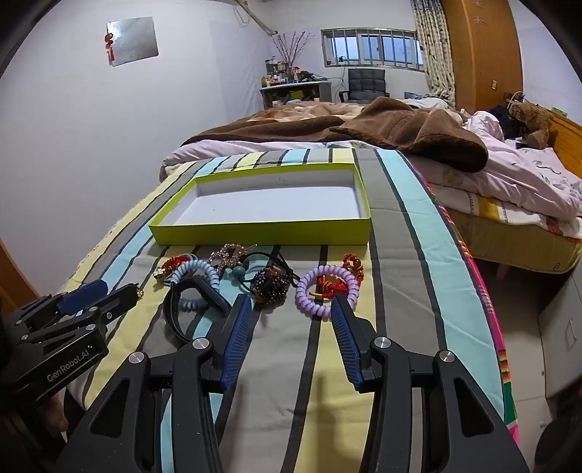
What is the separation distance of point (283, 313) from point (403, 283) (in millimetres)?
110

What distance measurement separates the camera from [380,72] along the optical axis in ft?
5.778

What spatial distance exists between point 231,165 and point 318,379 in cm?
45.6

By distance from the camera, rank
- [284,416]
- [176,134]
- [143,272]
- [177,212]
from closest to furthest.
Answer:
[284,416] → [143,272] → [177,212] → [176,134]

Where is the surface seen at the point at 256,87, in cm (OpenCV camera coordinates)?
(-37.1, -178.4, 207.4)

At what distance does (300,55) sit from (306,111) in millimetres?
1757

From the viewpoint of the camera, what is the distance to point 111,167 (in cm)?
99.0

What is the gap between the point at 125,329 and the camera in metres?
0.176

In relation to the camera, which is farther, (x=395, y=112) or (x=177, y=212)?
(x=395, y=112)

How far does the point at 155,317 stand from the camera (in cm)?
18.7

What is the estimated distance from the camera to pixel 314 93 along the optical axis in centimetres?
216.4

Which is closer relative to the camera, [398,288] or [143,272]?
[398,288]

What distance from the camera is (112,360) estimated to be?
14.6 cm

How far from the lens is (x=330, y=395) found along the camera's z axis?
122mm

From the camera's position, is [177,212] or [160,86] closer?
[177,212]

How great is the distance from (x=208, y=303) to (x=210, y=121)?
194.5 cm

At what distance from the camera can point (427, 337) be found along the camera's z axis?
5.46 inches

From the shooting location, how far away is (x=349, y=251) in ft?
0.744

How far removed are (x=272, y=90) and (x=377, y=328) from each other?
9.294ft

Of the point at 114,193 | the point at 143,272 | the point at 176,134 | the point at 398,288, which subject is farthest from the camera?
the point at 176,134

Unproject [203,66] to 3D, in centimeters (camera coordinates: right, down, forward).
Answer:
(-74.1, -153.4, 136.5)

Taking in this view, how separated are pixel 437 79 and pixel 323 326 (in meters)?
2.742

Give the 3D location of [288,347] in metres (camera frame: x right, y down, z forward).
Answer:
(0.000, 0.077, 0.156)
